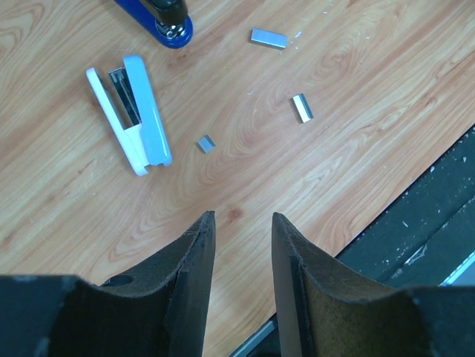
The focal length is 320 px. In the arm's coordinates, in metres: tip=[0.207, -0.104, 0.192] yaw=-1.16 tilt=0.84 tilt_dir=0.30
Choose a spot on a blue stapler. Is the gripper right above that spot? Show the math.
Blue stapler: pixel (140, 133)
Going straight down, the gripper lands at: (219, 187)
Offset right in the image ≈ -0.074 m
Offset up in the image ≈ 0.051 m
Image right, in the arm's axes = (cos(yaw), sin(yaw)) = (cos(-1.16), sin(-1.16)) = (0.399, -0.917)
Image up, in the arm's axes = (-sin(yaw), cos(yaw)) = (0.917, 0.399)
Move = offset right × image right + offset up × image up = -0.074 × (0.399, -0.917) + 0.051 × (0.917, 0.399) = (0.017, 0.088) m
Target = tip + move = (0.207, -0.104) + (0.017, 0.088) = (0.224, -0.016) m
Distance to move = √(0.017² + 0.088²) = 0.090 m
Lined up (within 0.02 m)? 0.090 ≥ 0.02, so no
